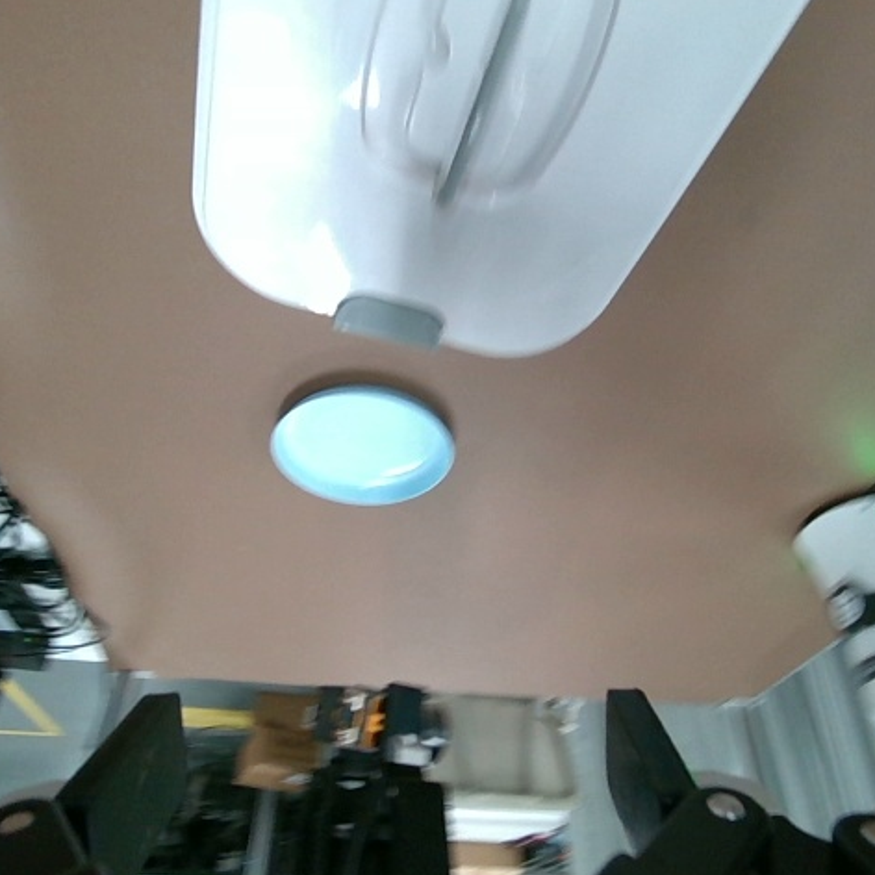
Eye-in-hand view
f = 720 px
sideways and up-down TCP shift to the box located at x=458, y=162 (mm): right by 20; up by 175
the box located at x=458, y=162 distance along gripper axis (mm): 210
